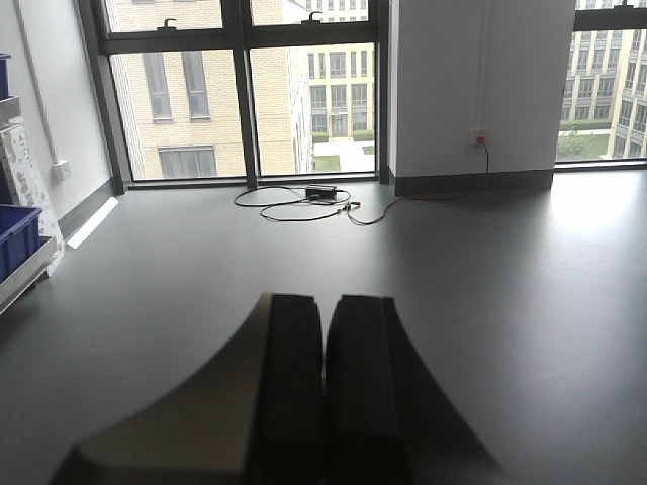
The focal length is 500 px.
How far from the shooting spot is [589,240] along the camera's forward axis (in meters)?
2.203

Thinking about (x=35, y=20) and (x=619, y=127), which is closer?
(x=35, y=20)

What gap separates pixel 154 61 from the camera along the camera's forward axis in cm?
317.5

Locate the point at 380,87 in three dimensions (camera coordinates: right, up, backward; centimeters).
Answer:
(40.3, 82.1, -308.0)

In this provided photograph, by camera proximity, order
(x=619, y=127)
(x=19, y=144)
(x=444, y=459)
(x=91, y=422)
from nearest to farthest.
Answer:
(x=444, y=459)
(x=91, y=422)
(x=19, y=144)
(x=619, y=127)

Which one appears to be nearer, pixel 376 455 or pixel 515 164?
pixel 376 455

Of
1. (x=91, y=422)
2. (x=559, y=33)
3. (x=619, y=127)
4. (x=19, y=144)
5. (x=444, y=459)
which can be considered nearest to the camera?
(x=444, y=459)

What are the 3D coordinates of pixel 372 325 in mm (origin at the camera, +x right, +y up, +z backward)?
(12, -23, -106)

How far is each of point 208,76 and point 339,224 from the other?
140.8cm

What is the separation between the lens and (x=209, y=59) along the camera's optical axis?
316.3 centimetres

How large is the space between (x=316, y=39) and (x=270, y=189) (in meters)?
0.970

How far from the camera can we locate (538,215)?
249.4 centimetres

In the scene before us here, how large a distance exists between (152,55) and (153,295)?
6.037 feet

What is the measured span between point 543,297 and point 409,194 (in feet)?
4.348

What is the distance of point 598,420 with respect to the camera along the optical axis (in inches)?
49.32

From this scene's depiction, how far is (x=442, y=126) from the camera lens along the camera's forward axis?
2940 mm

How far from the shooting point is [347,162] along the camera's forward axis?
3.356 metres

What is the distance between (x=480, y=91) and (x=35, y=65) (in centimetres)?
230.7

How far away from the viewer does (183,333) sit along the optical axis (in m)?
1.704

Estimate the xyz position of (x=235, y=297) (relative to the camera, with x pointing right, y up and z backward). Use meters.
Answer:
(-0.309, -0.299, -1.916)

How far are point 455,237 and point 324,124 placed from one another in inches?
52.88

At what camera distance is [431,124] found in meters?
2.936

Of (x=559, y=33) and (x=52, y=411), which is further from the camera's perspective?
(x=559, y=33)
